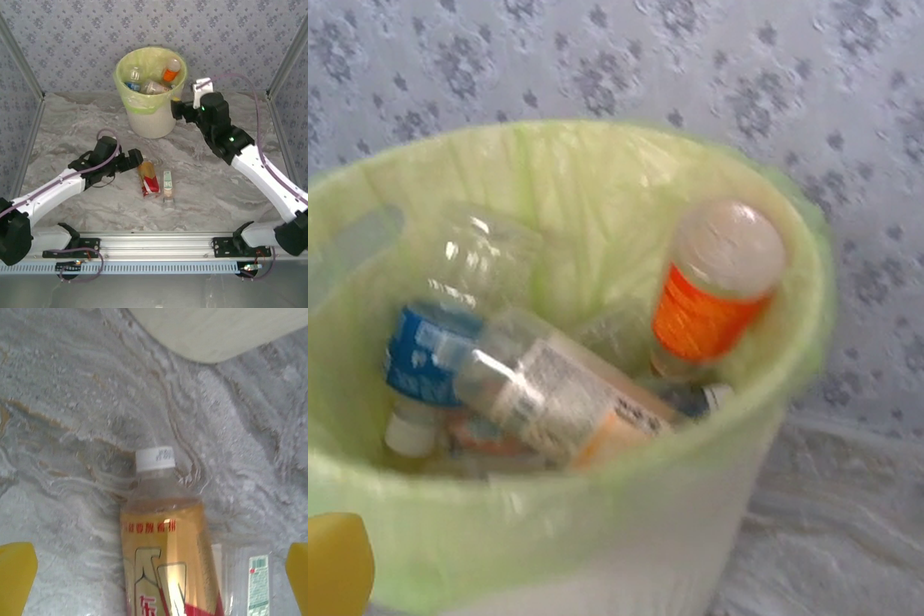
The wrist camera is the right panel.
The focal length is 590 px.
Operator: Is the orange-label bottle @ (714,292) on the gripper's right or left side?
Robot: Right
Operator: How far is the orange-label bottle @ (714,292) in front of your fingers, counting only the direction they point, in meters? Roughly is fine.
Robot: 0.18 m
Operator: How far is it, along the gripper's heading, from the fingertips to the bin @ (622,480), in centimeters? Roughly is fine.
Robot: 7 cm
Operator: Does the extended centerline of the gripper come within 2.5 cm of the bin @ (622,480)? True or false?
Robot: False
